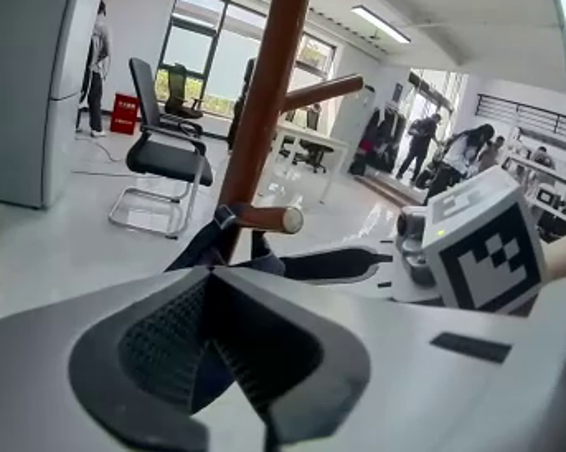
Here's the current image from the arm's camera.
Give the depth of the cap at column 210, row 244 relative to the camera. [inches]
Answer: Its depth is about 8.4 in.
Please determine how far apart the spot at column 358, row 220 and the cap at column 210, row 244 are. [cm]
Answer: They're about 292.7 cm apart.
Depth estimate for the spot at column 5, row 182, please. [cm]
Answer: Roughly 79.0 cm.
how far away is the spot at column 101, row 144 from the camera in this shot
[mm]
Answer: Close to 2013 mm.
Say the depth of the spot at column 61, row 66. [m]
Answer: It's roughly 0.666 m from the lens.
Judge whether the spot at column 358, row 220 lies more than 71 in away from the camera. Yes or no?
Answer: yes
